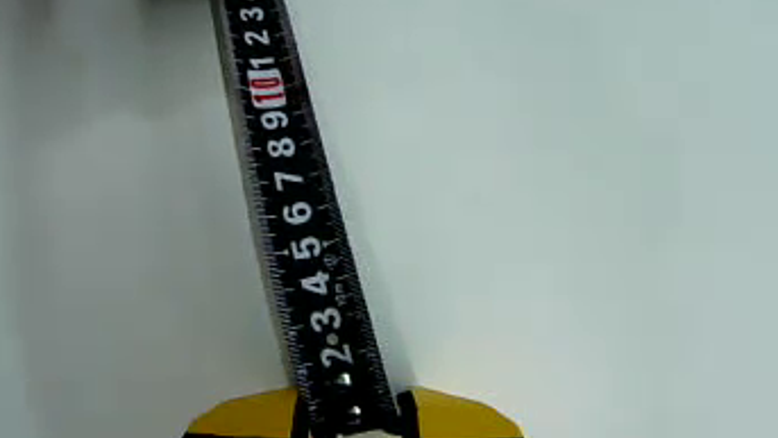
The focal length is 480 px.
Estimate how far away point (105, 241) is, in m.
0.141
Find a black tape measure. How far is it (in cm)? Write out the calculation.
Position in the image: (309, 264)
Endpoints: (252, 216), (335, 193)
Size in the image = sqrt((335 - 252)**2 + (216 - 193)**2) = 86 px
Actual size ~ 2.2 cm
Distance = focal length * actual size / size in the image = 480 * 2.2 / 86 = 12.3 cm
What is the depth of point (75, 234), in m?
0.141
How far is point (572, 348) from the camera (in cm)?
12.7
